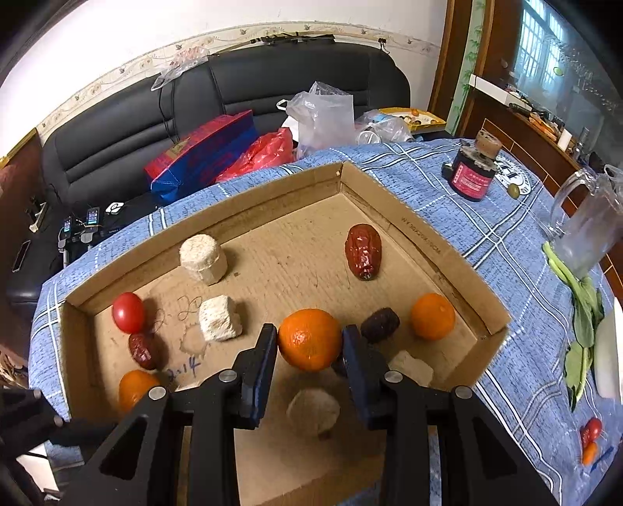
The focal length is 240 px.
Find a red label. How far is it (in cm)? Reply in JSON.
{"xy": [470, 174], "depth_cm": 22.3}
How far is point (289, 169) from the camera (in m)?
0.243
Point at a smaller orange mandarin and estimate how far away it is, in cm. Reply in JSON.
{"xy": [432, 316], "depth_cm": 13.8}
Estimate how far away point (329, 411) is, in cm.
10.1
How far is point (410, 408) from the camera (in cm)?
6.0
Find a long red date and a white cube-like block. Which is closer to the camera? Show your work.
Long red date: at (363, 251), depth ≈ 16.8 cm
White cube-like block: at (218, 318), depth ≈ 13.0 cm
Compare the depths: 13.0 < 16.8
Answer: white cube-like block
